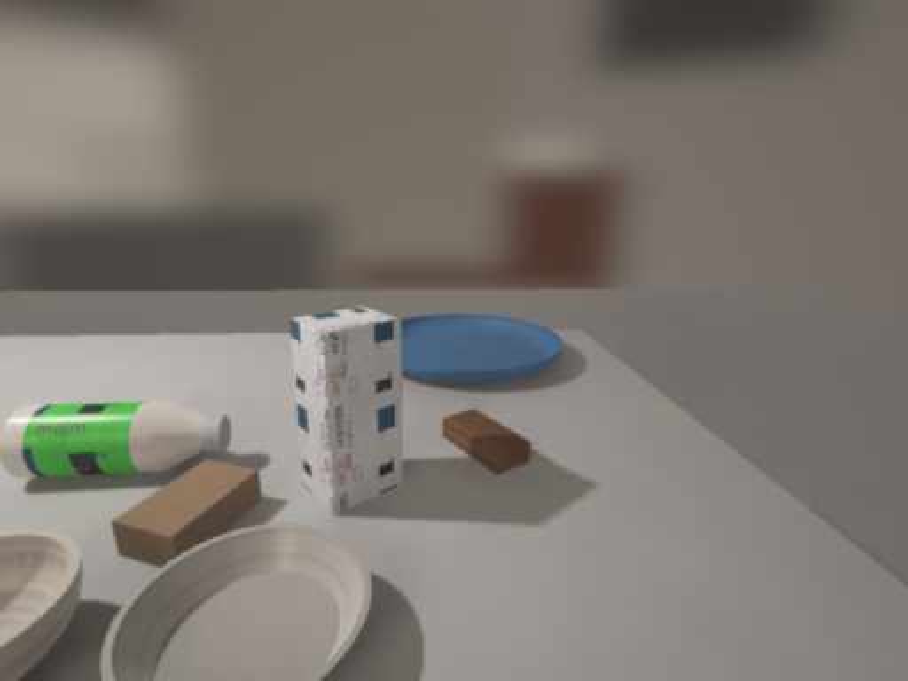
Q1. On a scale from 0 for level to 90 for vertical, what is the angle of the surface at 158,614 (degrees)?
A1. Around 57°.

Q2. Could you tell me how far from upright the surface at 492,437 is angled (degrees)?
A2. Around 89°.

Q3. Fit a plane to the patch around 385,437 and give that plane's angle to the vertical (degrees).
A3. Around 0°.

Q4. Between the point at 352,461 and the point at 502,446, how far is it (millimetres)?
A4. Around 129 mm.

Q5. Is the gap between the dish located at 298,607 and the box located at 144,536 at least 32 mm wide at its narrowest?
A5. Nope.

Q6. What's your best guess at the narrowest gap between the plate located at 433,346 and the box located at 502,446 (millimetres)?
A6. Around 80 mm.

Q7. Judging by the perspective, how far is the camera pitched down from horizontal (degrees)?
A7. Around 17°.

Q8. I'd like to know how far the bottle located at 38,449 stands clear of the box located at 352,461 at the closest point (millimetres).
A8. Around 73 mm.

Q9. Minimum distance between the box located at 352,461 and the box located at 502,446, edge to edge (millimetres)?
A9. Around 70 mm.

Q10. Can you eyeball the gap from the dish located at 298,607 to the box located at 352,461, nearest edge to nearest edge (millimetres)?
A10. Around 46 mm.

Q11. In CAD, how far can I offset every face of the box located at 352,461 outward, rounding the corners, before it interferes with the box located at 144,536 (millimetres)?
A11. Around 32 mm.

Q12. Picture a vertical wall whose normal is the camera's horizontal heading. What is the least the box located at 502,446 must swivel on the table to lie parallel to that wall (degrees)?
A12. Around 55°.

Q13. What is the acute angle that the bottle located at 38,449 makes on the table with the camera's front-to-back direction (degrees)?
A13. Around 83°.

